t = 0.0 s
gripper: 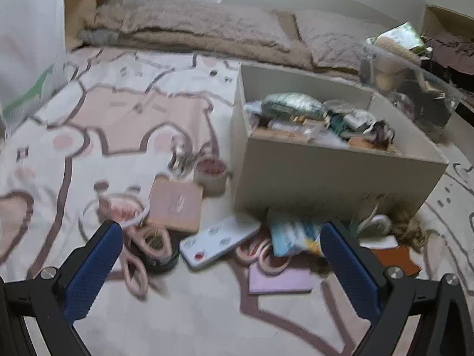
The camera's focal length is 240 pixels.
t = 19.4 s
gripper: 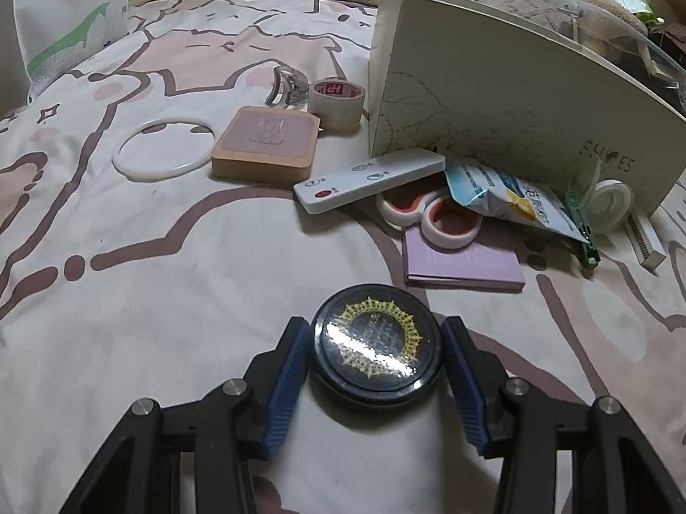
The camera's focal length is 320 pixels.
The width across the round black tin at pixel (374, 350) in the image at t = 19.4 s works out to 45 mm.
